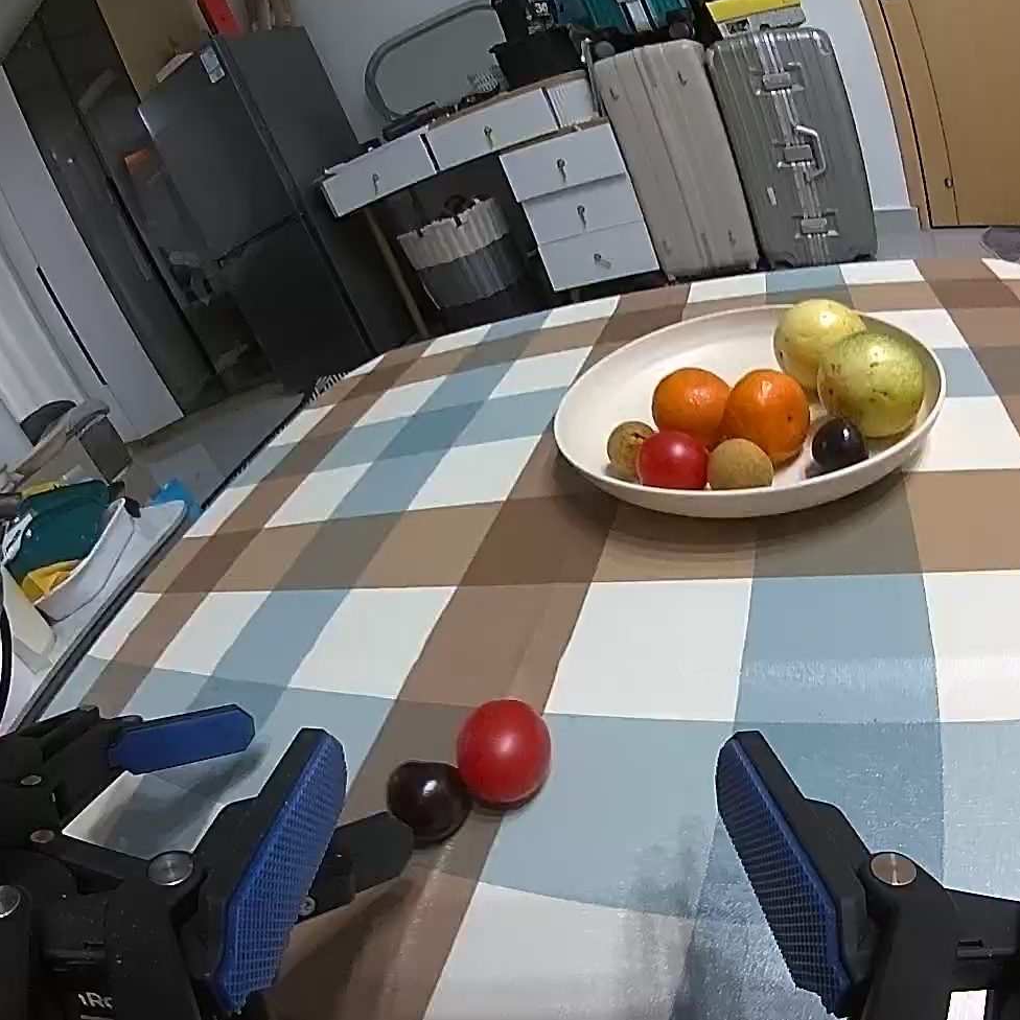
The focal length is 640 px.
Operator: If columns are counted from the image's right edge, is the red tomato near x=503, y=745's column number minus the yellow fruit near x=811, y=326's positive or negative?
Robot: Positive.
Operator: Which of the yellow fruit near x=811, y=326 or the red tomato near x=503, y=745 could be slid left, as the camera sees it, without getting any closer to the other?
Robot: The red tomato.
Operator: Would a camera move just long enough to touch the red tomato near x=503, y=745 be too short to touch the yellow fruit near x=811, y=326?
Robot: Yes.
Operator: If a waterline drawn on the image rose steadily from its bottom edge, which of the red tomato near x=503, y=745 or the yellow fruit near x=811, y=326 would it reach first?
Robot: The red tomato.
